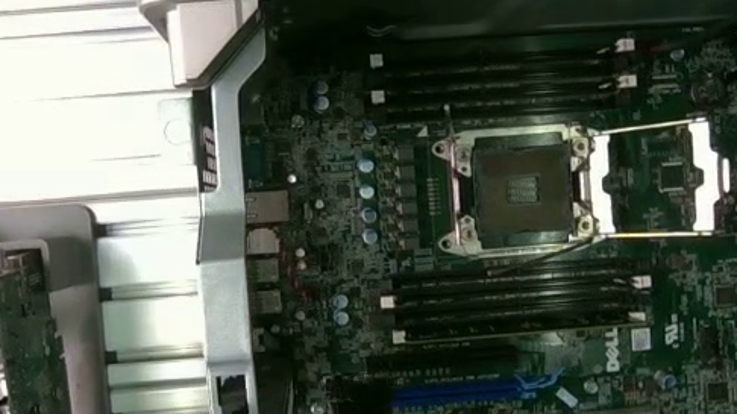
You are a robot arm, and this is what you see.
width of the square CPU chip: 2.2in.
